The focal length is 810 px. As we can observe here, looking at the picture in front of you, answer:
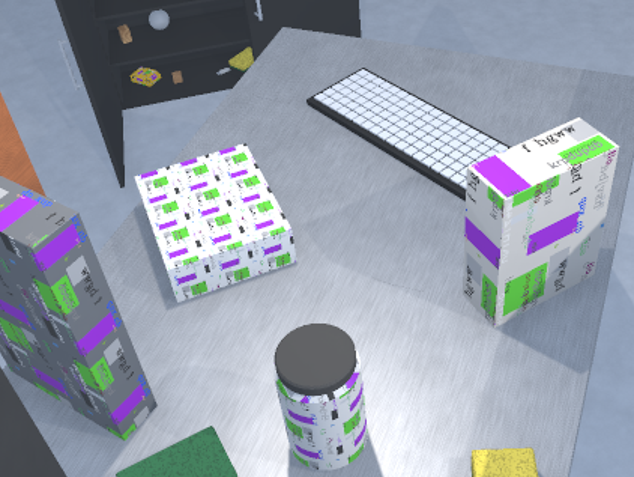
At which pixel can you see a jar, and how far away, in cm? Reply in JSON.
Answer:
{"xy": [322, 396], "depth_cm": 78.5}

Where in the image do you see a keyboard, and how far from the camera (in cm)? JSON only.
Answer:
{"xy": [407, 128], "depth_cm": 126.3}

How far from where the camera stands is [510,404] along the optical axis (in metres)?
0.91

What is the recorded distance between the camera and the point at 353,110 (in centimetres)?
131.2

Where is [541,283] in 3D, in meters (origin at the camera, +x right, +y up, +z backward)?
(0.274, -0.055, -0.981)

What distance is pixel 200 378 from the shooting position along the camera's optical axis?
3.226 feet

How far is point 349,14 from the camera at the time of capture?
111.02 inches

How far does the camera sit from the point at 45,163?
9.020ft

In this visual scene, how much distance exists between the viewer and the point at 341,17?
280.7 centimetres

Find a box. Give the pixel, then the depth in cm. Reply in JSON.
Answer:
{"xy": [535, 218], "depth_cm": 89.1}

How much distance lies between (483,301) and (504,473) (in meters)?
0.23

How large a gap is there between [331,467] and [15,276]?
1.219ft

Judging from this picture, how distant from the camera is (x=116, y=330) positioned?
851mm

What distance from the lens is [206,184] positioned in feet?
3.74

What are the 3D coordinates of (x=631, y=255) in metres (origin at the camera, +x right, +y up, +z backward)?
(0.865, -0.046, -2.196)

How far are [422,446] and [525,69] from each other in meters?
0.75

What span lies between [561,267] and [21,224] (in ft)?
2.00
